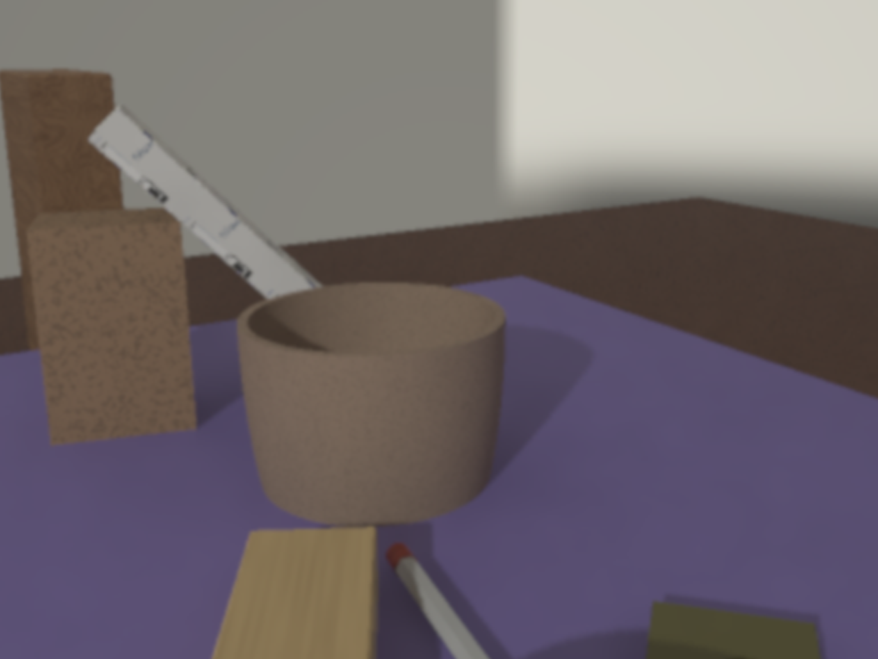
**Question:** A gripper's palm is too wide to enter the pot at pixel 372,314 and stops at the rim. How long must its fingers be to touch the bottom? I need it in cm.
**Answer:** 7.8 cm

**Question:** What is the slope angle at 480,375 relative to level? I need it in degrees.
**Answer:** 88°

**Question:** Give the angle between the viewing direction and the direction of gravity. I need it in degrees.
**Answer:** 73°

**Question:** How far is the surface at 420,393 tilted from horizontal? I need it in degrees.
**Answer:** 88°

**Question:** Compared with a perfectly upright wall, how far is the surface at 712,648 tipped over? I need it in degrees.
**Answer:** 90°

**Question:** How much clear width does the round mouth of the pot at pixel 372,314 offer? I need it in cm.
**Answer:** 11.6 cm

